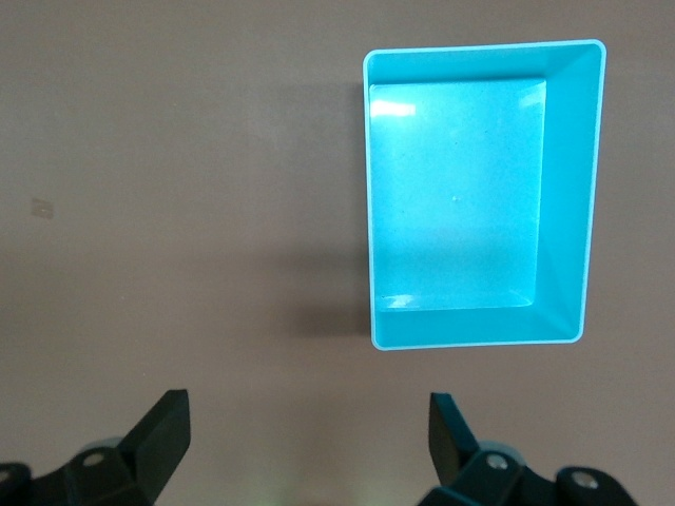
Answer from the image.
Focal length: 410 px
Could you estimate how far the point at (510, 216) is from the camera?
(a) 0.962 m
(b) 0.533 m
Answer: (b)
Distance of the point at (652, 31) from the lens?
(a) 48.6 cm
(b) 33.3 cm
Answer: (a)
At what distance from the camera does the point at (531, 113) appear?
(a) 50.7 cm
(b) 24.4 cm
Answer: (a)
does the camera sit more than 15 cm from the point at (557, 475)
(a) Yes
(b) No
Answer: (b)
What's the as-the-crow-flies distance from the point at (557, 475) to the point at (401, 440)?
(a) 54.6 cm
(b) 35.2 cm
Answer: (a)
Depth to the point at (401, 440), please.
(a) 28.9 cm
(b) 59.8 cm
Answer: (b)
